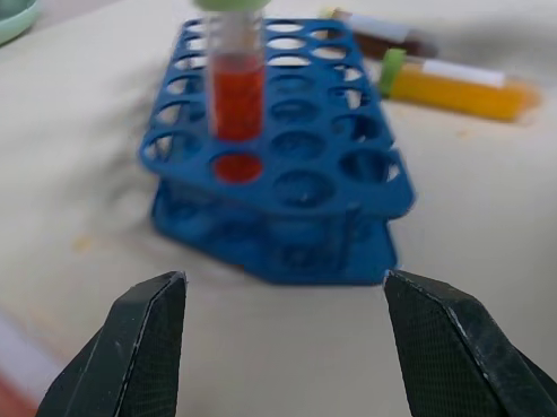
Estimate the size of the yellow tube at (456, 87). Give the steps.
True span ≈ 11.2 cm
Edge pixels: (382, 71), (535, 105)
Span in pixels = √((535 − 382)² + (105 − 71)²) = 157 px
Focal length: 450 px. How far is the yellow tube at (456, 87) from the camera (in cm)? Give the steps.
Depth = focal length × true span / span in pixels = 450 × 11.2 / 157 = 32.1 cm
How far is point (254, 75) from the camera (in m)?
0.207
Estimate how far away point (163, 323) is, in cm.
8.2
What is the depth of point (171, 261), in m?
0.225
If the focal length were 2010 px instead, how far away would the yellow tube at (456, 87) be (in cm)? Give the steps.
Depth = focal length × true span / span in pixels = 2010 × 11.2 / 157 = 143.4 cm
